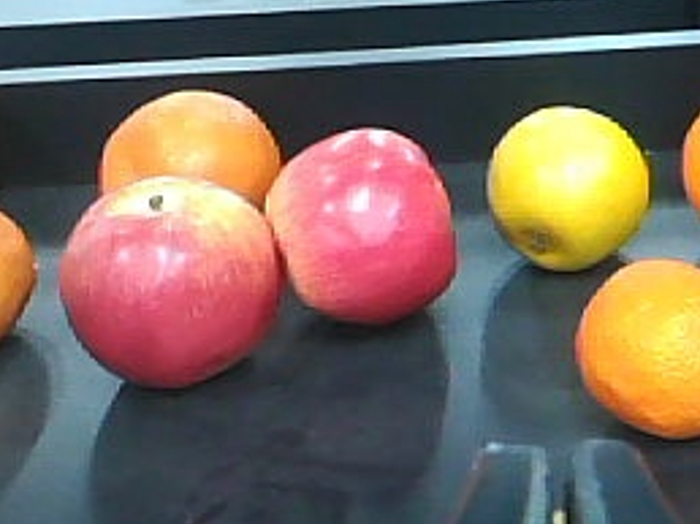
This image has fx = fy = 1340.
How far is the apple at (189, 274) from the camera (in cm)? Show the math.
Physical size ≈ 9.3 cm
Edges: (69, 314), (275, 246)
Apparent size = √((275 - 69)² + (314 - 246)²) = 217 px
Depth = focal length × physical size / apparent size = 1340 × 9.3 / 217 = 57.4 cm
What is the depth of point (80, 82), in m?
0.815
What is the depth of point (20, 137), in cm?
83.0
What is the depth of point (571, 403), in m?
0.602
